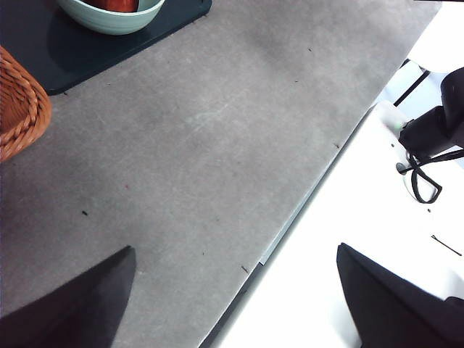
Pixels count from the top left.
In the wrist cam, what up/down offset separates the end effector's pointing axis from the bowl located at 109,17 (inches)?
up by 3.9
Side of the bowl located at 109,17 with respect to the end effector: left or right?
left
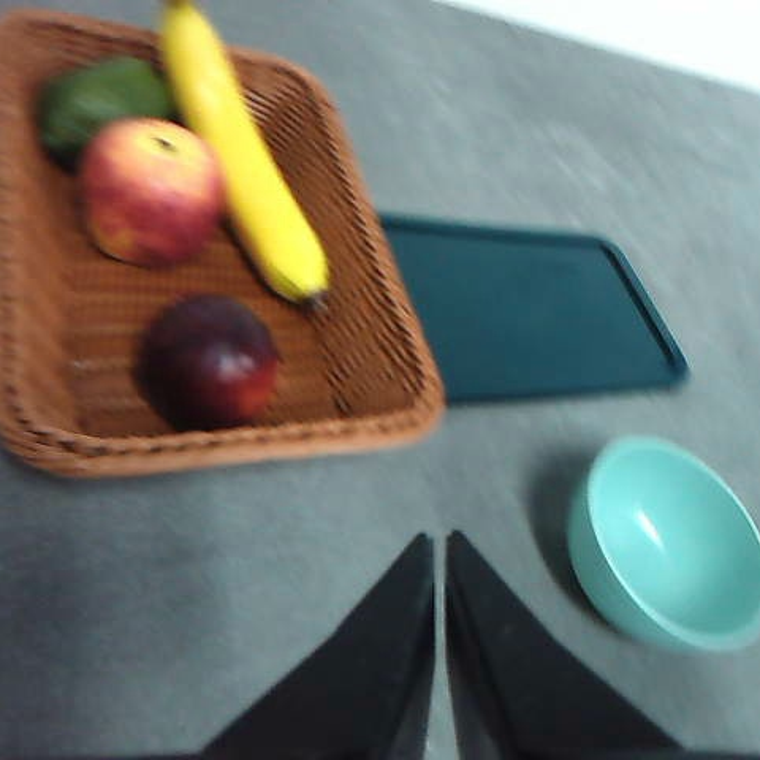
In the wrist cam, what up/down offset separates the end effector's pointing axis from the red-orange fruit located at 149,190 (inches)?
up by 1.4
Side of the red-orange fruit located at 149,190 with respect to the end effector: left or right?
left
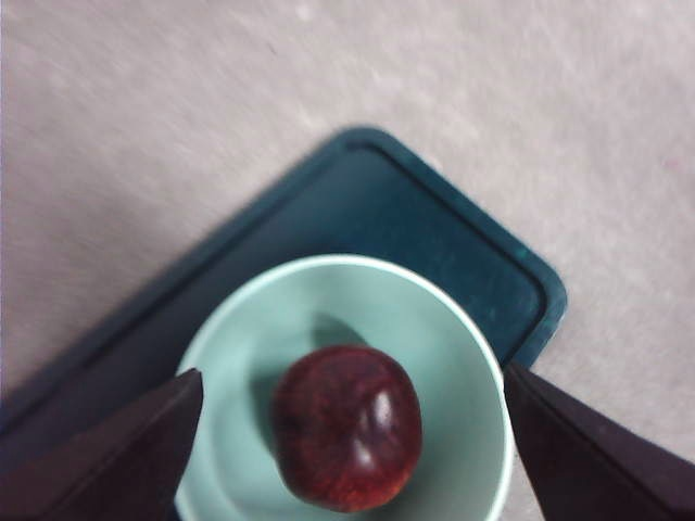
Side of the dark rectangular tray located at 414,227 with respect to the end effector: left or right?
right
